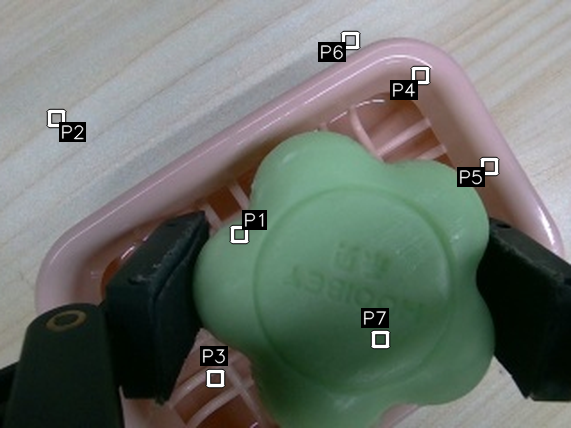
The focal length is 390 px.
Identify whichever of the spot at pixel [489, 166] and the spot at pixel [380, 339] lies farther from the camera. spot at pixel [489, 166]
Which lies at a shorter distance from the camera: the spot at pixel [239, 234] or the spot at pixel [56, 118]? spot at pixel [239, 234]
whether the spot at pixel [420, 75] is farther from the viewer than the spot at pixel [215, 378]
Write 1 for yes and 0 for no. 0
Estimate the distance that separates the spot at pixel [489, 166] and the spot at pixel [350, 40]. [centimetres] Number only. 6.2
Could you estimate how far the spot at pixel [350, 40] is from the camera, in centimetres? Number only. 12.9
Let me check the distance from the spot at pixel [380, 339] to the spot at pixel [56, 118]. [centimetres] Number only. 11.7
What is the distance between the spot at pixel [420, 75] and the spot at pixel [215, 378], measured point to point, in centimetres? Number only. 11.0
